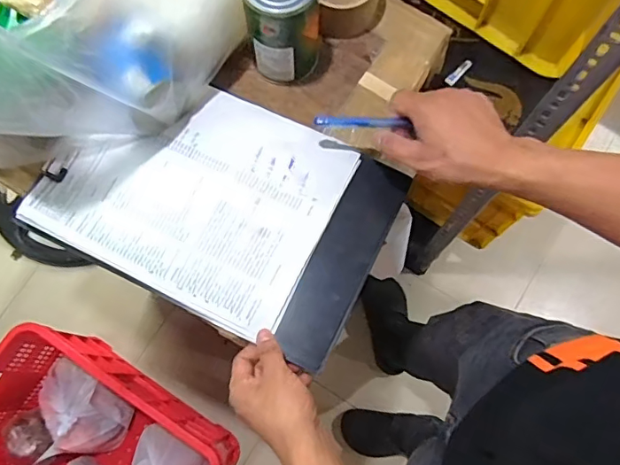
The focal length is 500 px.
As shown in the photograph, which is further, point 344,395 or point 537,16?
point 344,395

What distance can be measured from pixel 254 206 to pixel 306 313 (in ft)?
0.397

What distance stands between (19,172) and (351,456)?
1043 mm

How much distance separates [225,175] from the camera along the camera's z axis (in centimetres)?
52.6

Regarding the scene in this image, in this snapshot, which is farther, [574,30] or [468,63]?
[468,63]

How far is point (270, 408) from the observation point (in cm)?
40.6

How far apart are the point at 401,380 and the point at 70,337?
0.820 m

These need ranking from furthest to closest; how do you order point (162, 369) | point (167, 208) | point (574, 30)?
point (162, 369) → point (574, 30) → point (167, 208)

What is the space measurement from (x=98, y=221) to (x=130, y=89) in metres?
0.135

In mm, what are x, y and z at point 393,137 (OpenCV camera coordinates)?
(78, -86, 488)

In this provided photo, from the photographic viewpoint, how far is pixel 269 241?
0.510 meters

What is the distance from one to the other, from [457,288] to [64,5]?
1232 mm

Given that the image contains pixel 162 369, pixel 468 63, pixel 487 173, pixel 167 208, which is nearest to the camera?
pixel 487 173

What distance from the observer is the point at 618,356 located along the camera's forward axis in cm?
37.3

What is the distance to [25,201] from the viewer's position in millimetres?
506

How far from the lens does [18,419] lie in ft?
3.759

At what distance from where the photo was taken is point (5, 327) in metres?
1.352

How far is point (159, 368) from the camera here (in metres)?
1.298

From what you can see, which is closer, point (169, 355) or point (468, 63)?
point (468, 63)

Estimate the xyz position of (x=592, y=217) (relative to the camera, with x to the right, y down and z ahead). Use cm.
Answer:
(22.3, -1.0, 40.8)

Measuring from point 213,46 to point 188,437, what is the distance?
75.8 cm

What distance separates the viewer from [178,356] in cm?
132.6

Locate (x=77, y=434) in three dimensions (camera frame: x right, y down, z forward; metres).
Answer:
(-0.546, 0.475, 1.121)
